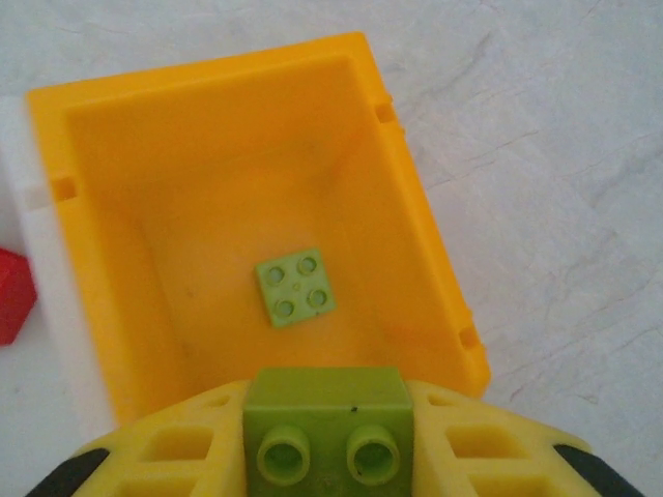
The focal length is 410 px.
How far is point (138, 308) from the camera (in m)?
0.14
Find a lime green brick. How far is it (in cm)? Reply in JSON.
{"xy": [326, 399], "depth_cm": 7.8}
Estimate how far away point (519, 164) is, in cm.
25.1
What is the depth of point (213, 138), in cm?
17.7
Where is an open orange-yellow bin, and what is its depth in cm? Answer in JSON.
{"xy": [414, 197], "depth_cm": 14.9}
